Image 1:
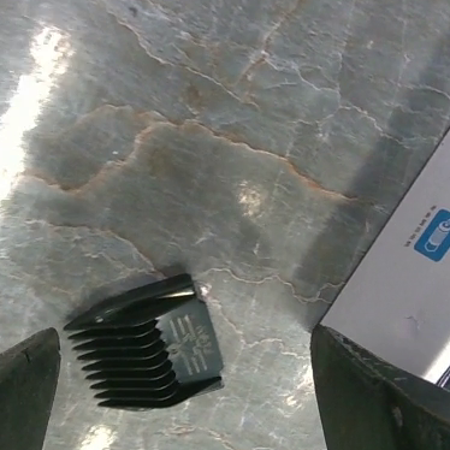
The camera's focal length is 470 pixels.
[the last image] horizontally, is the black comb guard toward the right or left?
Left.
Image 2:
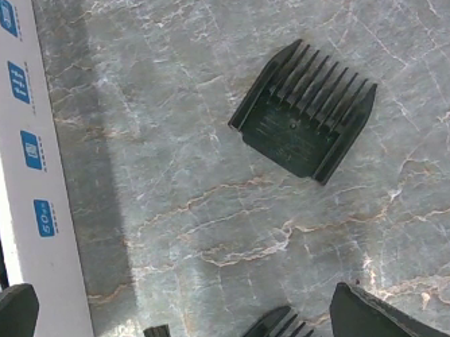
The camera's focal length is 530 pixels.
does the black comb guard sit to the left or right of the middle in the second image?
Right.
